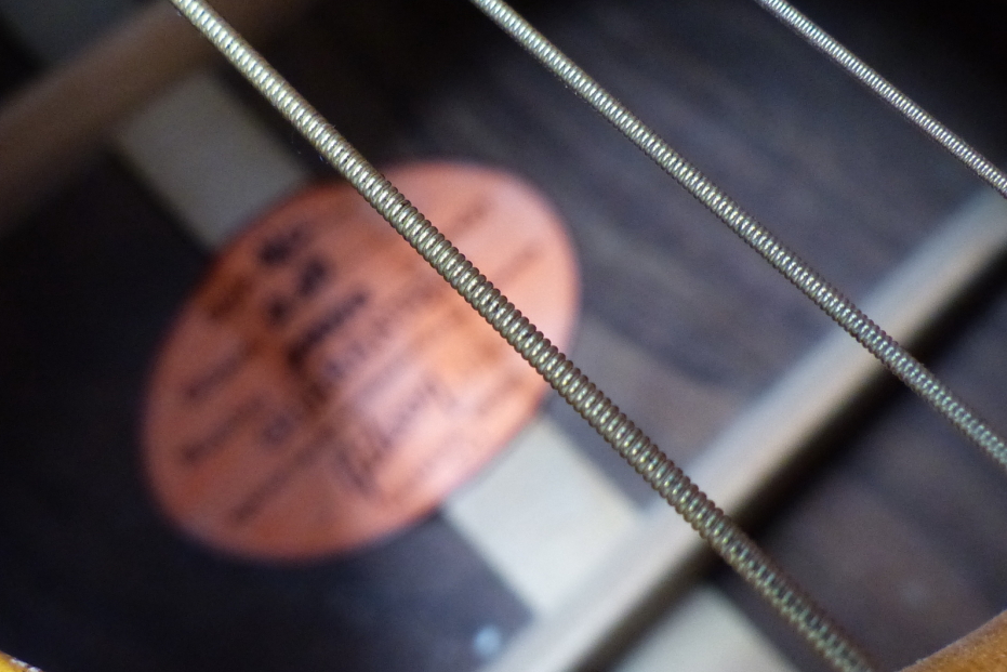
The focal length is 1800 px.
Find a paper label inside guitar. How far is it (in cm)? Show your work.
Position in the image: (349, 365)
Edge pixels: (168, 514), (547, 206)
Size in pixels = sqrt((547 - 168)^2 + (514 - 206)^2) = 488 px
True size: about 7.2 cm
Distance from the camera = focal length * true size / size in pixels = 1800 * 7.2 / 488 = 26.6 cm
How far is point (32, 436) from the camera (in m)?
0.258
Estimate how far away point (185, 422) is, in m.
0.261
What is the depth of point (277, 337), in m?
0.269
